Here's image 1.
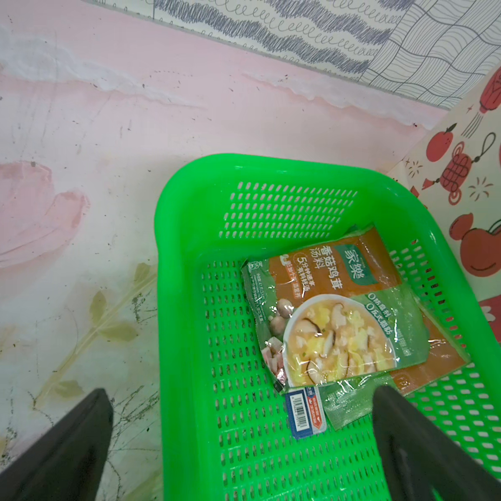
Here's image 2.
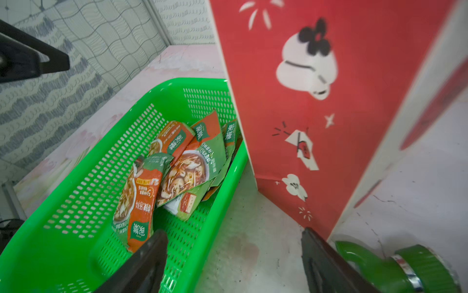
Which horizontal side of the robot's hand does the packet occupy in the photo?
left
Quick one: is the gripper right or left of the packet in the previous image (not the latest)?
left
